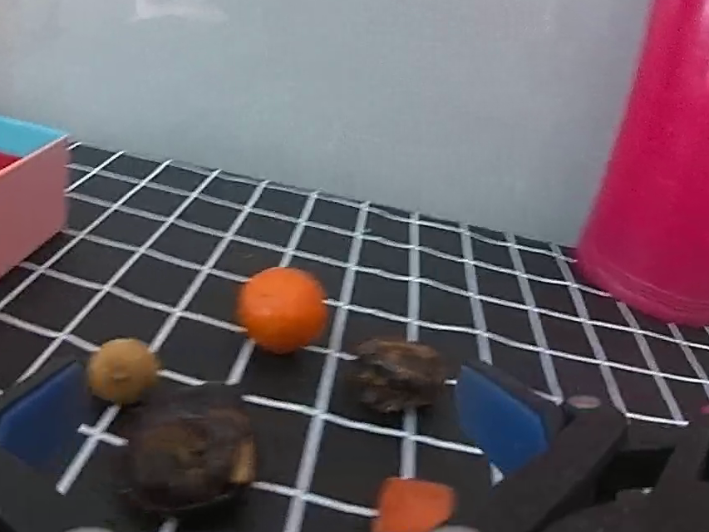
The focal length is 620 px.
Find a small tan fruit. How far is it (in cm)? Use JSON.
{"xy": [123, 371], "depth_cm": 22.4}
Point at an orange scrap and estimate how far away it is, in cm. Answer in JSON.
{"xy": [411, 505], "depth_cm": 17.4}
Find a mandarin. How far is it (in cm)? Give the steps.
Location: (283, 308)
Edges: (243, 329), (324, 288)
Apparent span = sqrt((324 - 243)**2 + (329 - 288)**2) = 91 px
Physical span ~ 4.1 cm
Depth = focal length * physical span / apparent span = 620 * 4.1 / 91 = 27.9 cm
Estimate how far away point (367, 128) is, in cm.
49.4
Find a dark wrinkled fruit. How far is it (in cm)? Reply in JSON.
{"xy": [189, 454], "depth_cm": 18.6}
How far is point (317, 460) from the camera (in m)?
0.224
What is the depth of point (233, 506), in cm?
19.7
